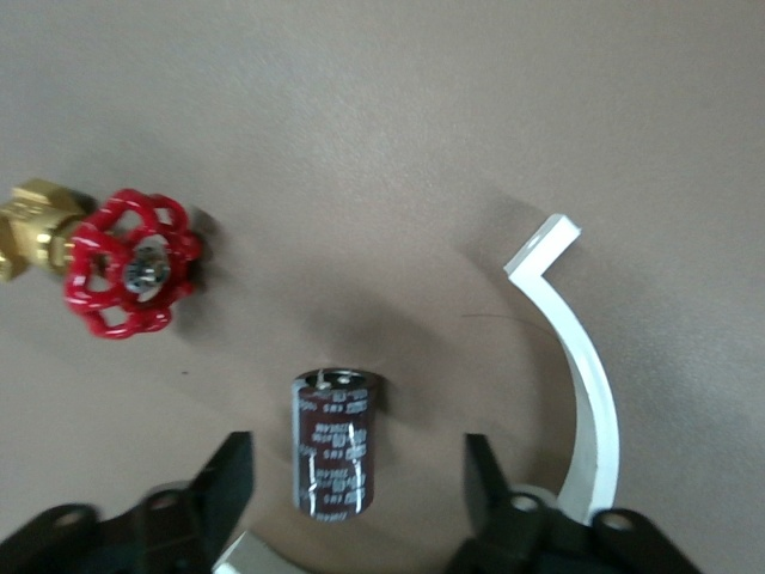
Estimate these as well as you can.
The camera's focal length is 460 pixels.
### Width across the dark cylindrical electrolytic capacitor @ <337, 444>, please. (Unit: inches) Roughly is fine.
Best guess: 1 inch.

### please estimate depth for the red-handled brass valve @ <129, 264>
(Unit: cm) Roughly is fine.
14 centimetres or so.

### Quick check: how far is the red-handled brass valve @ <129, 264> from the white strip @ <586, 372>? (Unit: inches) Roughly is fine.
Straight line: 6 inches.

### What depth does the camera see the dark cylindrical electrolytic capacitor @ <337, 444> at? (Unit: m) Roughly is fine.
The depth is 0.16 metres.

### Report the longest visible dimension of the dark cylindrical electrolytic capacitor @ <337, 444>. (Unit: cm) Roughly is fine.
around 5 centimetres

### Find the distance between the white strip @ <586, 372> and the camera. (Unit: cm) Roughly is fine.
Close to 15 centimetres.

